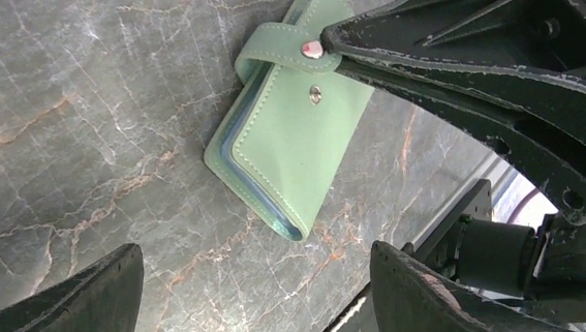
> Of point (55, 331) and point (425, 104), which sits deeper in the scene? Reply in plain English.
Point (425, 104) sits farther back.
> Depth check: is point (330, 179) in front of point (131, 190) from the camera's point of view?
Nope
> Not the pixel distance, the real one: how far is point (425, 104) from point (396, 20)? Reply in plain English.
Straight line: 3.6 cm.
